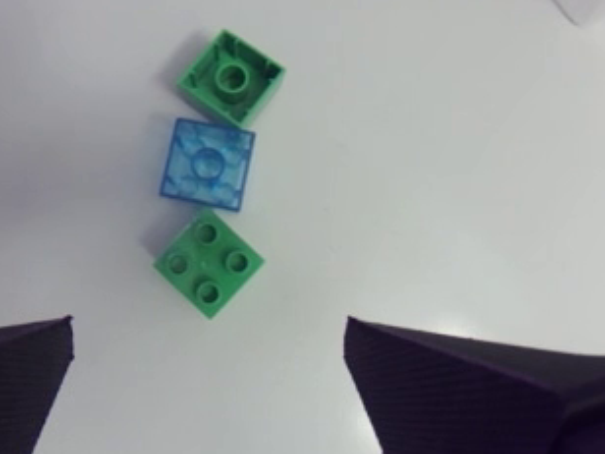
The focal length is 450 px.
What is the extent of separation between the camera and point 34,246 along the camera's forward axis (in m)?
0.174

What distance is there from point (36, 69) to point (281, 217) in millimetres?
137

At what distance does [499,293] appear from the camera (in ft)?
0.688

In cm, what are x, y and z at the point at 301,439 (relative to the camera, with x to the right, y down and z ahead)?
(0.3, 9.8, 19.1)

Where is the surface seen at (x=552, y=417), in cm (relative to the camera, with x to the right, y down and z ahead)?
(3.2, 2.3, 4.5)

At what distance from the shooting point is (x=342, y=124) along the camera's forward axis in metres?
0.199

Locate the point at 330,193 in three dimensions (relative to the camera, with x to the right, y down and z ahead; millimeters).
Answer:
(13, -15, 197)

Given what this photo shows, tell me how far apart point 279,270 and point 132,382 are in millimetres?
83

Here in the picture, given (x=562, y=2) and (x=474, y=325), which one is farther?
(x=562, y=2)

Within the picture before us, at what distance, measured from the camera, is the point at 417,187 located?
0.204m

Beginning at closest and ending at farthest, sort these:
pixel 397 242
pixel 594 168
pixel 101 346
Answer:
pixel 101 346
pixel 397 242
pixel 594 168

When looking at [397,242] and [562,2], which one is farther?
[562,2]

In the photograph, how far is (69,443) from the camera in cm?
17.3

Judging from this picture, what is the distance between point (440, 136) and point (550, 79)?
0.091 meters

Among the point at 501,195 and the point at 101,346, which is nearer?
the point at 101,346

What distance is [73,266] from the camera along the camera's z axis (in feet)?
0.581

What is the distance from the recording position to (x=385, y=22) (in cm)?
20.5

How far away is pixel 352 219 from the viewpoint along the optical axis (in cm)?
19.8

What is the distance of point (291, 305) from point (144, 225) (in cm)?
7.3

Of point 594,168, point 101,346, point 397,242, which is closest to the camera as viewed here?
point 101,346

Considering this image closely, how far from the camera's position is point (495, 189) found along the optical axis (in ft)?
0.693

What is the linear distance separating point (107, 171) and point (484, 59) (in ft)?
0.651

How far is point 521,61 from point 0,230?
284 mm
